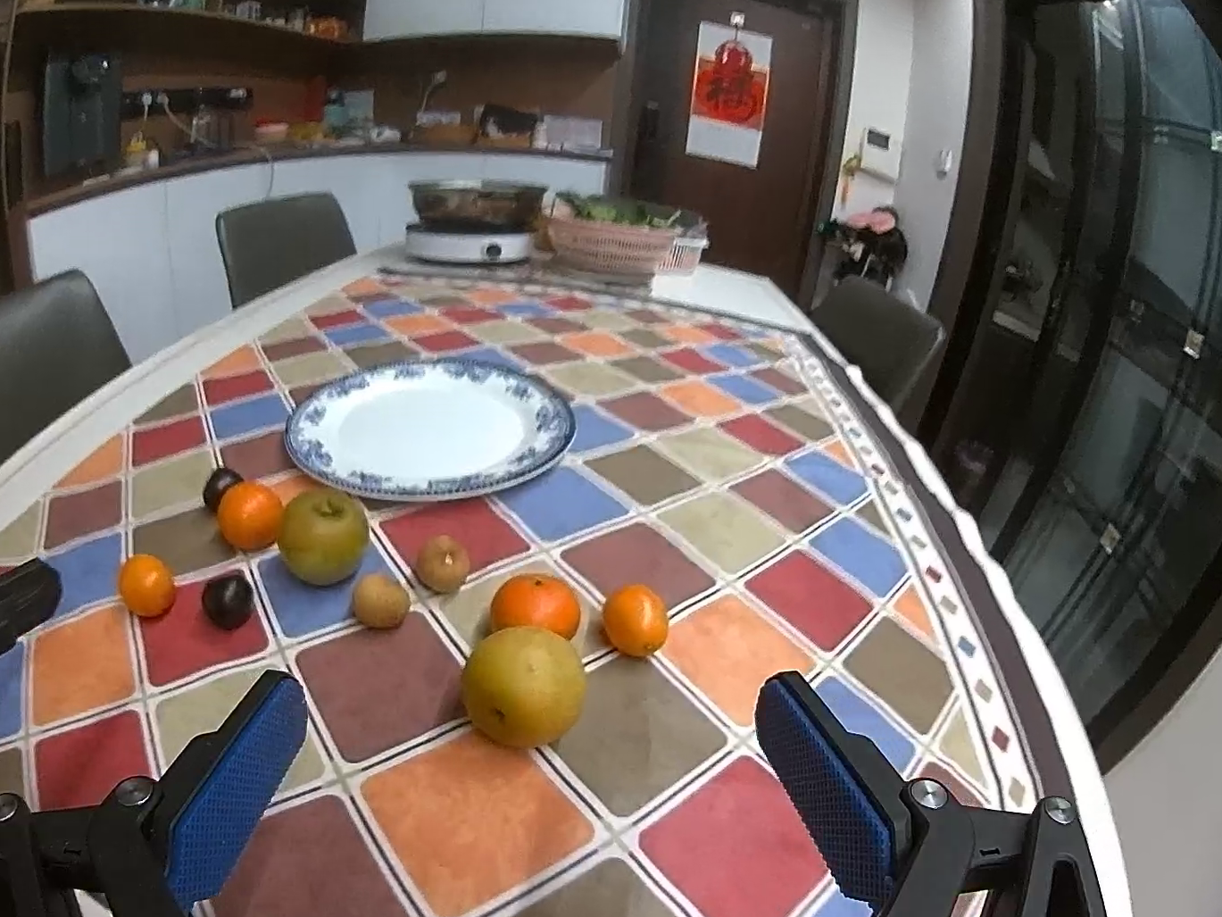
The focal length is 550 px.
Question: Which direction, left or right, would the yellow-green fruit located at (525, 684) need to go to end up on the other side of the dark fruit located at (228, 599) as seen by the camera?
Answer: left

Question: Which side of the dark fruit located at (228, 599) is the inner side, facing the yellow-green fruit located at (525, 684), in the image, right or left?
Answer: right

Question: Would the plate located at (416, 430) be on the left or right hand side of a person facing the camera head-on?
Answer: right

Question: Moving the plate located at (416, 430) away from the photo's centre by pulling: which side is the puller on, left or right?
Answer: left

